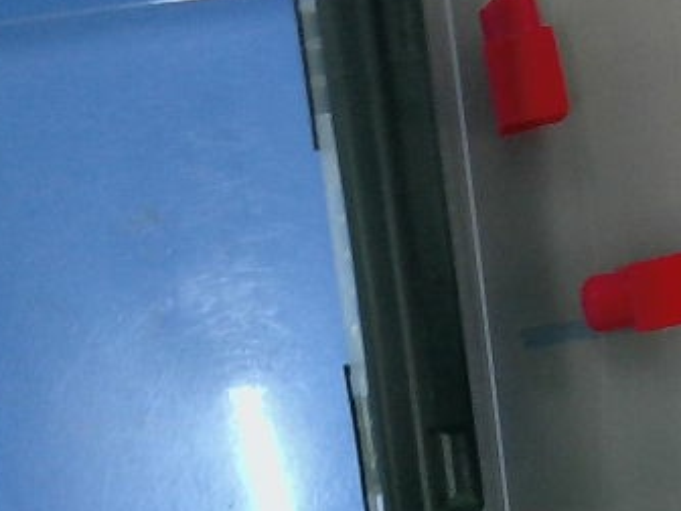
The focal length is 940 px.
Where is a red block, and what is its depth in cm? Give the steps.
Pixel: (669, 290)
Opposite edges: (643, 262), (656, 330)
Apparent span = √((656 − 643)² + (330 − 262)²) = 69 px
True span ≈ 3.1 cm
Distance = focal length × true span ÷ apparent span = 940 × 3.1 ÷ 69 = 42.2 cm
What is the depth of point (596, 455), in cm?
46.7
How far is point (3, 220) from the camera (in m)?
0.459
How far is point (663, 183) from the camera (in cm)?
44.9
